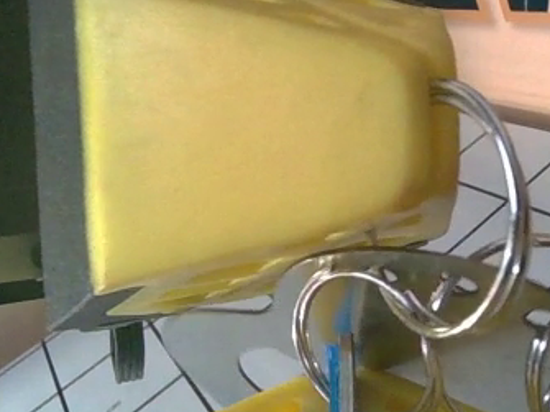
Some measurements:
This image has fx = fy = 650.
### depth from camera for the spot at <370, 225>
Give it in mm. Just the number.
62

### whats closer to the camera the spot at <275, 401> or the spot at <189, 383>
spot at <275, 401>

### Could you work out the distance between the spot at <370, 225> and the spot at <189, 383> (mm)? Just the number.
514

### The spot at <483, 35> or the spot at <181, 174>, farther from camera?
spot at <483, 35>

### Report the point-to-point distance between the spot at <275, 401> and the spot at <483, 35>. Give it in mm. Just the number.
632

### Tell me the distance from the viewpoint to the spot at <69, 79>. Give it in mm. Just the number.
73

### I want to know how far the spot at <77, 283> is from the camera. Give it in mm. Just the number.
76

